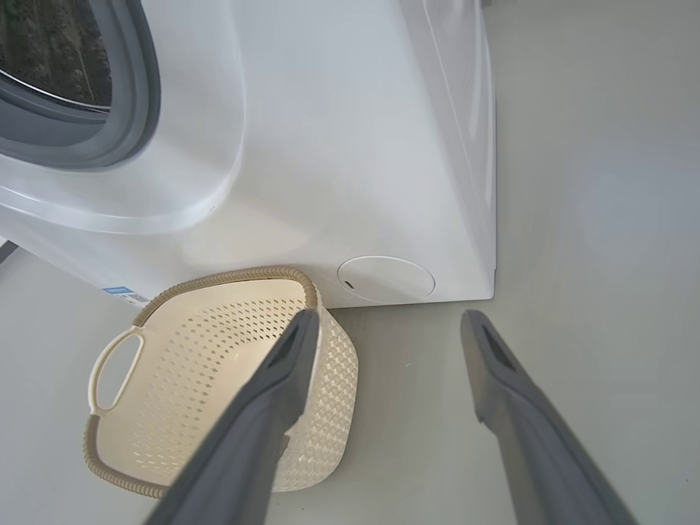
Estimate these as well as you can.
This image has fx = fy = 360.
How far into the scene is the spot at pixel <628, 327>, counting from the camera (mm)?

319 millimeters

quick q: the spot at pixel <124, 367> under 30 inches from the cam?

yes

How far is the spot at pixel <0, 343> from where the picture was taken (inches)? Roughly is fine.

38 inches

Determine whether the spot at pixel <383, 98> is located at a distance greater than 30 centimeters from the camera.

no

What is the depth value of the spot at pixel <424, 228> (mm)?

296 millimeters

